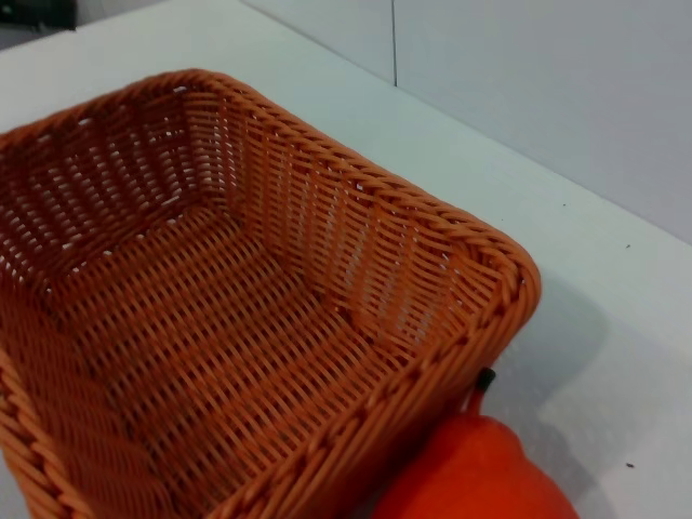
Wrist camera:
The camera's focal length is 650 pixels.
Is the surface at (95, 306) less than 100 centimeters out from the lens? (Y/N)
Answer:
Y
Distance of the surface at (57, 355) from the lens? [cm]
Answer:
39.4 centimeters
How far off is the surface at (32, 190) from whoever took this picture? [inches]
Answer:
17.3 inches
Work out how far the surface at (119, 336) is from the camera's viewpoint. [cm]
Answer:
43.0 centimeters
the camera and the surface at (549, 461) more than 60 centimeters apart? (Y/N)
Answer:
N
